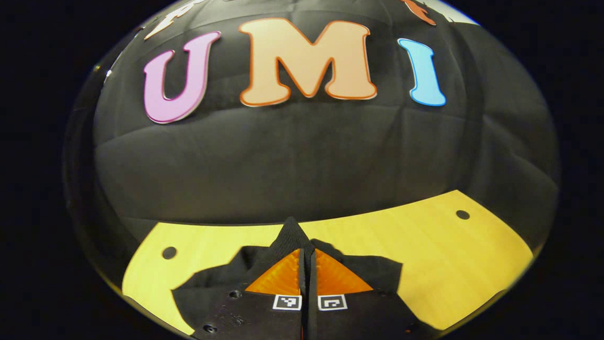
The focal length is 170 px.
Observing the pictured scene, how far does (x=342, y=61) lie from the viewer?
1.071ft

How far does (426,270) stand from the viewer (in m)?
0.210

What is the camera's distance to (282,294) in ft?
0.211

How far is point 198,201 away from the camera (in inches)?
16.22

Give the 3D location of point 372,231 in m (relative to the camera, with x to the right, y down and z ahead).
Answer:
(0.182, 0.181, 0.381)

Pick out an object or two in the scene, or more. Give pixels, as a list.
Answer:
- black cloth garment [365, 270]

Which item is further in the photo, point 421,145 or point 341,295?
point 421,145

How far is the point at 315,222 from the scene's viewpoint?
0.442m

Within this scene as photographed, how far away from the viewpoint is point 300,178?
1.430 feet

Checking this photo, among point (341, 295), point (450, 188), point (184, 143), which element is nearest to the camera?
point (341, 295)

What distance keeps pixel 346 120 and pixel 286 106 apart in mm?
154

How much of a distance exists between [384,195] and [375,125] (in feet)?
0.858

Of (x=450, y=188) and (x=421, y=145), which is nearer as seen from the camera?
(x=421, y=145)

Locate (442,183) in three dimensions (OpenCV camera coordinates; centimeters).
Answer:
(57.9, 6.0, 50.9)

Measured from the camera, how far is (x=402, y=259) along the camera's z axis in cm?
26.3

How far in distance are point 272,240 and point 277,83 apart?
0.425 m

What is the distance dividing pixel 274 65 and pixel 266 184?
1.119ft

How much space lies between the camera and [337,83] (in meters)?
0.351
